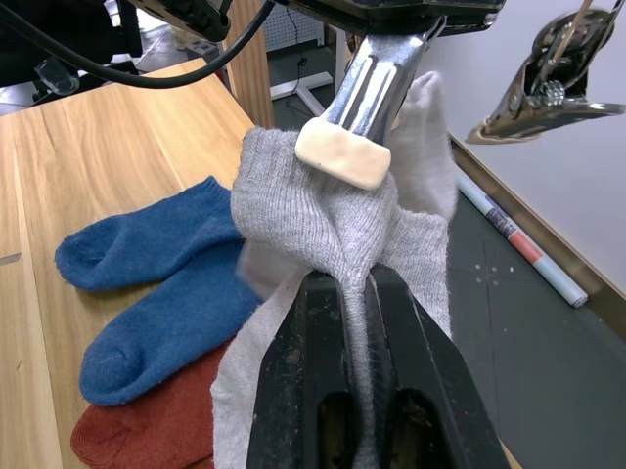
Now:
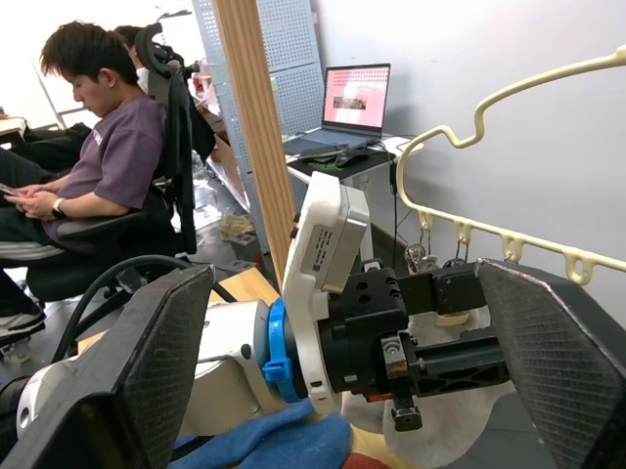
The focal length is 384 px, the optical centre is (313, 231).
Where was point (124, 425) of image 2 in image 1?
on the gripper
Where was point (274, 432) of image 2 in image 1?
[208, 250]
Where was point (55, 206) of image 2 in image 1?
out of view
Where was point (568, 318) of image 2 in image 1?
on the gripper
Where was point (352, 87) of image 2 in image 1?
out of view
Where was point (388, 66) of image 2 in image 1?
out of view
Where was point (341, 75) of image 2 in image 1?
out of view
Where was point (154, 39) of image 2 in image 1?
out of view
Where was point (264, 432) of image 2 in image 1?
[195, 249]
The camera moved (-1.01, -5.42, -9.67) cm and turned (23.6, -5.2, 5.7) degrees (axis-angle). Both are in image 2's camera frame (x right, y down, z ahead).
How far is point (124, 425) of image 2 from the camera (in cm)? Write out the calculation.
Match in image 1: it moves with the camera, so can't triangulate
Depth by eye ≈ 6.1 cm
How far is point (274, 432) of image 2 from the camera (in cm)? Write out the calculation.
Match in image 1: (208, 250)
Lens distortion: small
With the camera's turn undone = (208, 250) rotated by (-23.6, 5.2, -5.7) degrees = (246, 430)
Shift in x = 246 - 274 = -28 px
Pixels from centre = 246 - 313 = -67 px
Depth = (focal length * move right - pixels from centre * move ahead) / shift = (384 * (-1.01) - (-67) * (-9.67)) / (-28) = (-387.84 - 647.89) / (-28) = -1035.73 / (-28) = 37.0 cm
